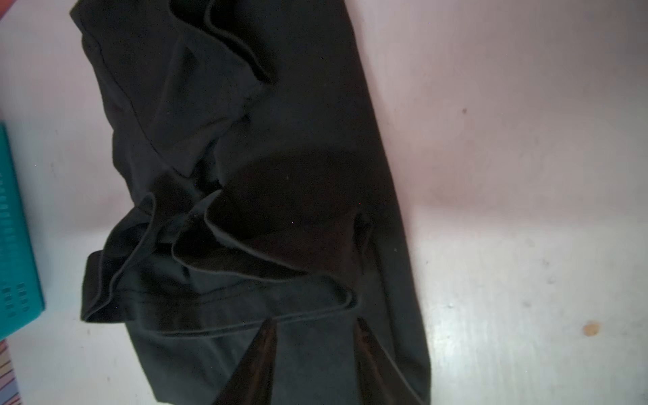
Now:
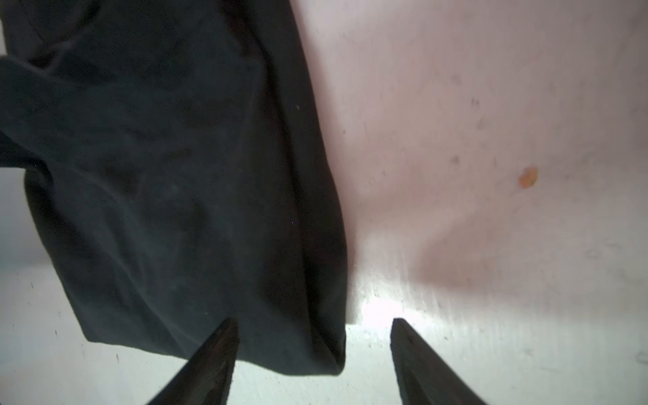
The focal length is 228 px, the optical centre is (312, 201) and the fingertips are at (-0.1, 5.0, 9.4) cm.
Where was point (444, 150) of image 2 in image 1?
[517, 294]
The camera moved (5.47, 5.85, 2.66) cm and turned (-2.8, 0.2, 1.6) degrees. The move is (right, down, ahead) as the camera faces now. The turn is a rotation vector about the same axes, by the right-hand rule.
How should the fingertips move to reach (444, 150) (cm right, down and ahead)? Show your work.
Same point in image 1: (517, 294)
Lens distortion: small, but non-square pixels can throw off triangulation
Depth ≈ 9.9 cm
Right of the camera = (x - centre x) * depth / focal length = (444 - 312) * 9.9 / 228 = 5.7 cm
Down from the camera = (y - centre y) * depth / focal length = (150 - 201) * 9.9 / 228 = -2.2 cm
From the fingertips = (right, down, depth) - fingertips = (5.7, -2.2, 9.9) - (-0.1, 5.0, 9.4) = (5.8, -7.2, 0.5) cm
Would the fingertips close on that exact spot? no
